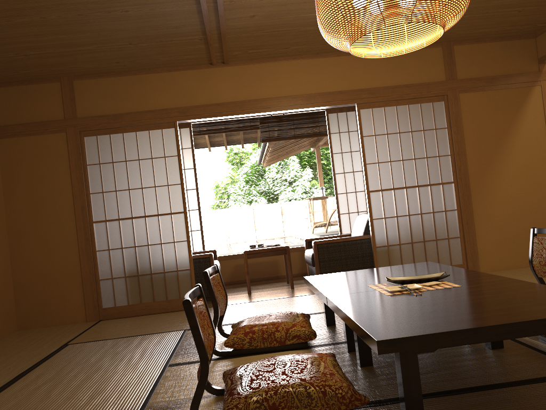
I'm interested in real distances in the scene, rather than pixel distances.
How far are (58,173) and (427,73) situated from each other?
398cm

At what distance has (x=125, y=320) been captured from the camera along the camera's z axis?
4639 mm

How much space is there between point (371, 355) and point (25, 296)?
378 centimetres

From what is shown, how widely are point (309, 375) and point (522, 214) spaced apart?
409 centimetres

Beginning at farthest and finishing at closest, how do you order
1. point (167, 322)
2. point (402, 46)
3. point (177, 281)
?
point (177, 281)
point (167, 322)
point (402, 46)

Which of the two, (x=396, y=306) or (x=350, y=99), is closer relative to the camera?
(x=396, y=306)

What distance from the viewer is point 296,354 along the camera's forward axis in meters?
2.26

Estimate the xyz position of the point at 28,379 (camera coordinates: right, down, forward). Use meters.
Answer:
(-1.53, 1.03, 2.95)

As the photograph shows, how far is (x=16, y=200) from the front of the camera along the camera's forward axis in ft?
15.6

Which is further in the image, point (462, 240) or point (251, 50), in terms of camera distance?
point (462, 240)

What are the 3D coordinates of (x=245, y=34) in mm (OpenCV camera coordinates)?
(-248, -1617, 4263)

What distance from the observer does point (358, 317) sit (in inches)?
80.2

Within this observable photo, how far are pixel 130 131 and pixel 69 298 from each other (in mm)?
1800

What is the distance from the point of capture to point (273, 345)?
291 centimetres

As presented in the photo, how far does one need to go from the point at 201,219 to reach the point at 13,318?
8.60 feet

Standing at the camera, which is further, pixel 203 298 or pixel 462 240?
pixel 462 240

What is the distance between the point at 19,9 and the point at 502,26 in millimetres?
4382

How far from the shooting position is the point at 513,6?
14.1 ft

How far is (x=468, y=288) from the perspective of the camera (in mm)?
2405

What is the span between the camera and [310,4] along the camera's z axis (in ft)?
12.5

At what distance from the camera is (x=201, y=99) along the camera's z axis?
4904mm

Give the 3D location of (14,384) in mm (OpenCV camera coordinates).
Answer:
(-1578, 1033, 2881)

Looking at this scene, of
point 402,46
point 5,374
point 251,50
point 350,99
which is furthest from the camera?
point 350,99
